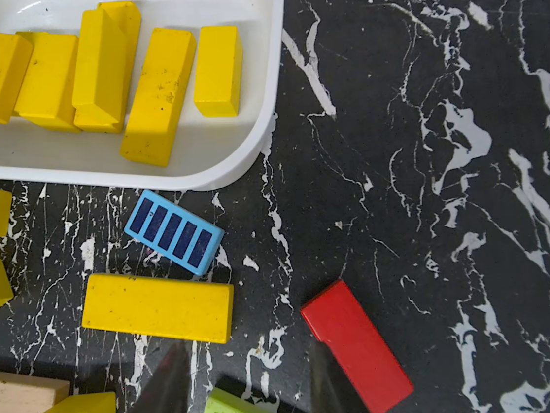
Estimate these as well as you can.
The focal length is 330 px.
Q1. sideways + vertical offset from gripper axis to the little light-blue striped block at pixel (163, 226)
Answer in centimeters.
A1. 5.6 cm to the left and 3.5 cm down

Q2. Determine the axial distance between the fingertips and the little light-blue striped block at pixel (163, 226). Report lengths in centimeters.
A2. approximately 10.8 cm

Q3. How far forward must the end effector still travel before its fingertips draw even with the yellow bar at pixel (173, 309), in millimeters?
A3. approximately 78 mm

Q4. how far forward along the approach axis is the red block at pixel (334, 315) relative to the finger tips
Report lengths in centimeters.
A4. approximately 6.8 cm

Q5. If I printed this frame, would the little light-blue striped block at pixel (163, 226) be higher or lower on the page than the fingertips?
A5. higher

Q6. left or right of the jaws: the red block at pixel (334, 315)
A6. right

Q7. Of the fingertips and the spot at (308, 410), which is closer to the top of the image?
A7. the fingertips

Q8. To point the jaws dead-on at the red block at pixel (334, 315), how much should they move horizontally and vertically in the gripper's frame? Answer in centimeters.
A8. 4.6 cm to the right and 6.0 cm down

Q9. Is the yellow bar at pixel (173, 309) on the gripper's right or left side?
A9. left

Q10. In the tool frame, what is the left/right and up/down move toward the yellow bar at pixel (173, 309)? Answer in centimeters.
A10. 4.6 cm to the left and 6.8 cm down

